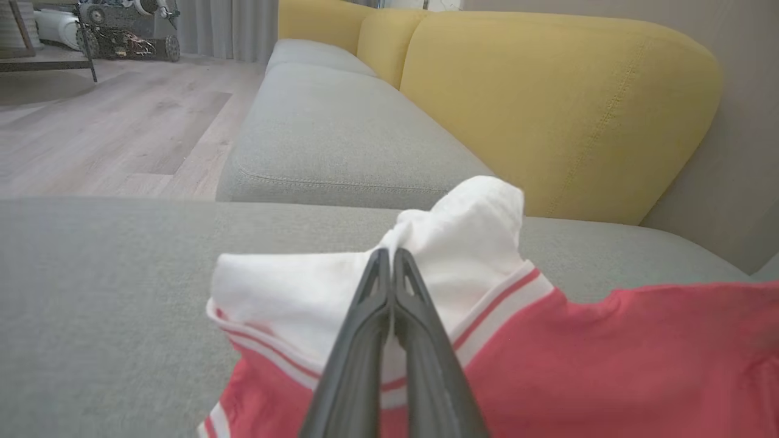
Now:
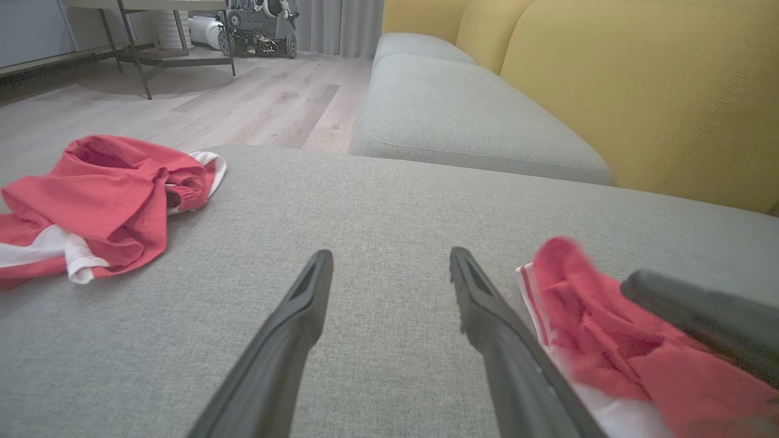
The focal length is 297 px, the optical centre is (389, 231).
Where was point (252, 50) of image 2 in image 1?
[121, 51]
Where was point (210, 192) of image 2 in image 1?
out of view
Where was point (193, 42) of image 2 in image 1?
[43, 41]
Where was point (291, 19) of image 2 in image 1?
[170, 18]
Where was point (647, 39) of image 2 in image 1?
[530, 60]
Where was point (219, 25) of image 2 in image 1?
[76, 22]
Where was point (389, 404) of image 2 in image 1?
out of view
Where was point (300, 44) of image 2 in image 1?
[185, 46]
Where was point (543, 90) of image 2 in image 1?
[439, 106]
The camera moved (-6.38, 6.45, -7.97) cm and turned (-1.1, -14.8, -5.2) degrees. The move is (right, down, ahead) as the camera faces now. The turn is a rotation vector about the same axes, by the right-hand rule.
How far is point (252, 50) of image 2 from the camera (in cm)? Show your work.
Same point in image 1: (121, 51)
Lens distortion: too large to triangulate
Estimated depth ≈ 270.5 cm
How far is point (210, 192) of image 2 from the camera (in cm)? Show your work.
Same point in image 1: out of view, so can't triangulate
Estimated depth ≈ 30.6 cm
